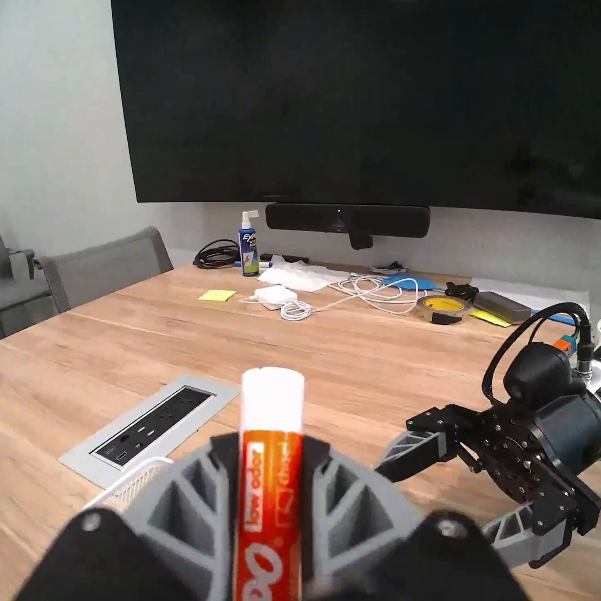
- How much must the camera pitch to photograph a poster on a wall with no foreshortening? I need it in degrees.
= 20
